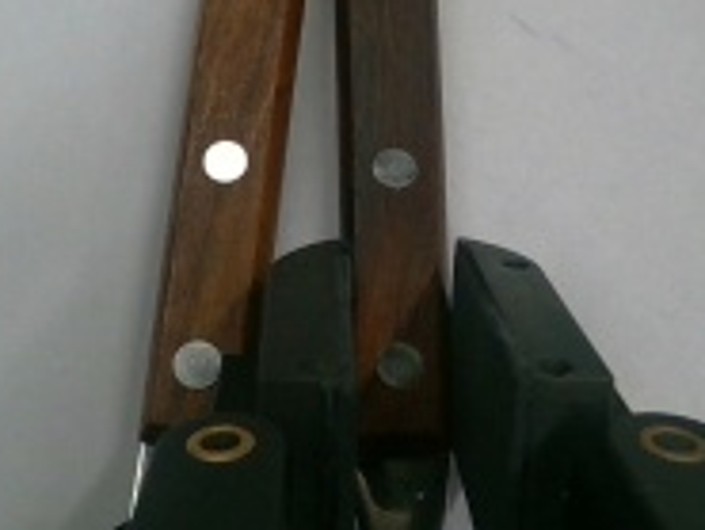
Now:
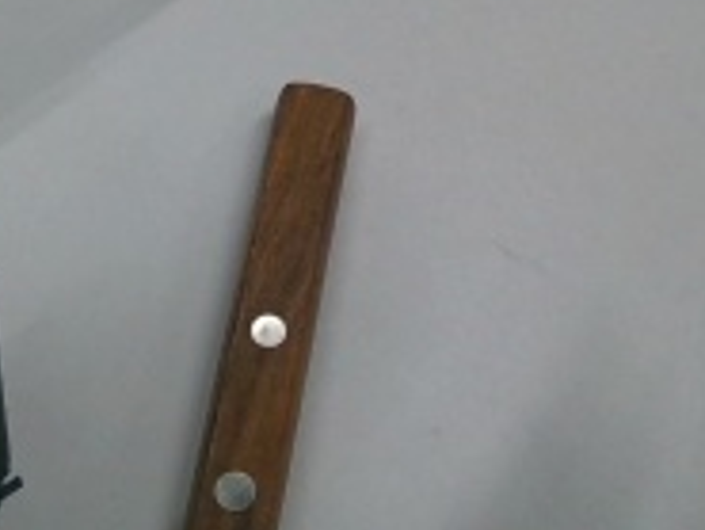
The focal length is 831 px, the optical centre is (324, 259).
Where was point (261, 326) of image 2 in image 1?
[216, 155]
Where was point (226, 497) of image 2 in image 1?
[187, 373]
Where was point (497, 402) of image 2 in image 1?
[514, 220]
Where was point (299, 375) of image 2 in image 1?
[269, 212]
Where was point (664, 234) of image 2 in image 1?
out of view
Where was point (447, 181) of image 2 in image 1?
out of view
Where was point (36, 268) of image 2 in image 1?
out of view
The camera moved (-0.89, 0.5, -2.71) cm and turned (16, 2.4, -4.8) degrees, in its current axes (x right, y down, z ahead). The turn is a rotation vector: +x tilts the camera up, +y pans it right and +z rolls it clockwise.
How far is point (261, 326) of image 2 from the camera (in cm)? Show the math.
In image 1: (216, 155)
Lens distortion: small
Without the rotation = (216, 155) rotated by (-16, -2.4, 4.8) degrees = (179, 378)
Parallax in x = 179 - 261 = -82 px
Pixels from centre = 179 - 324 = -145 px
Depth = (focal length * move right - pixels from centre * move ahead) / parallax = (831 * (-0.89) - (-145) * (-2.71)) / (-82) = (-739.59 - 392.95) / (-82) = -1132.54 / (-82) = 13.8 cm
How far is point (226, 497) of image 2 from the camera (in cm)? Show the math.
In image 1: (187, 373)
Lens distortion: small
Without the rotation = (187, 373) rotated by (-16, -2.4, 4.8) degrees = (118, 613)
Parallax in y = 613 - 497 = 116 px
Pixels from centre = 613 - 259 = 354 px
Depth = (focal length * move down - pixels from centre * move ahead) / parallax = (831 * 0.5 - 354 * (-2.71)) / 116 = (415.5 - (-959.34)) / 116 = 1374.84 / 116 = 11.9 cm
